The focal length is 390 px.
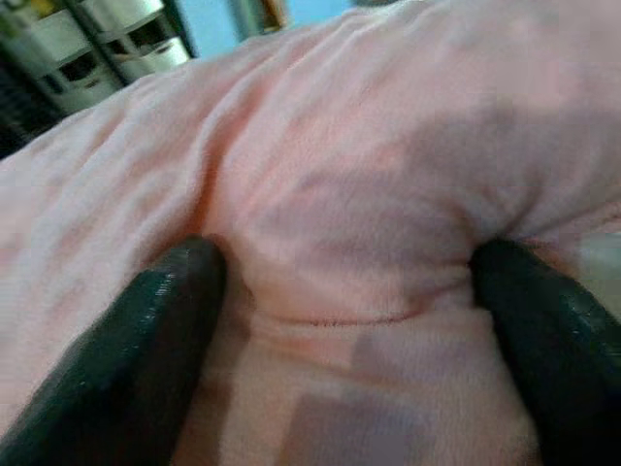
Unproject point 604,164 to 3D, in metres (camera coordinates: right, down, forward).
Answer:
(0.067, -0.016, 0.088)

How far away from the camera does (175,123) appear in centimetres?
12.7

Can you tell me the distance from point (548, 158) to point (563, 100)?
0.048 ft

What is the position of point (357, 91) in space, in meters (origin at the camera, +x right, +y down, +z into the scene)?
(0.013, -0.037, 0.103)

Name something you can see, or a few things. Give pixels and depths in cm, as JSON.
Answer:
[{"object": "pillow", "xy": [369, 194], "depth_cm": 8.8}]

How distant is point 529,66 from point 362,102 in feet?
0.141

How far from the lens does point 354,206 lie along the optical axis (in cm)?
8.7

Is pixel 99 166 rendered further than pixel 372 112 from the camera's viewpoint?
Yes

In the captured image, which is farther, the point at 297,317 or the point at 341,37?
the point at 341,37

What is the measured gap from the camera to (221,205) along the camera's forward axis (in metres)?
0.105

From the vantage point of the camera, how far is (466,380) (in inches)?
2.88

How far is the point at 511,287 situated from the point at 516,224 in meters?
0.019

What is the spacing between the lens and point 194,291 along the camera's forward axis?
84 mm

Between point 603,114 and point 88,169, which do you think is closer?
point 603,114

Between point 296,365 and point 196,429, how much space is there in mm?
24

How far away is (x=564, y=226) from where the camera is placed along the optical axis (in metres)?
0.094

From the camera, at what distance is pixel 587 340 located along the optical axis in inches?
2.50

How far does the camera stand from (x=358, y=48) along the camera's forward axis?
4.52 inches
